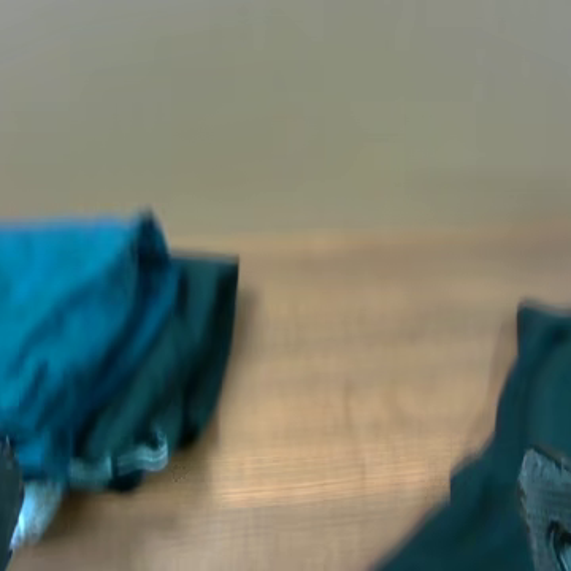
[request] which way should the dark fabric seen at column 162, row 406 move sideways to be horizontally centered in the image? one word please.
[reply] Right
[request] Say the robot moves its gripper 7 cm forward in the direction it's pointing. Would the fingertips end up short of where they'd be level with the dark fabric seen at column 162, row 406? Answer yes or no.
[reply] Yes
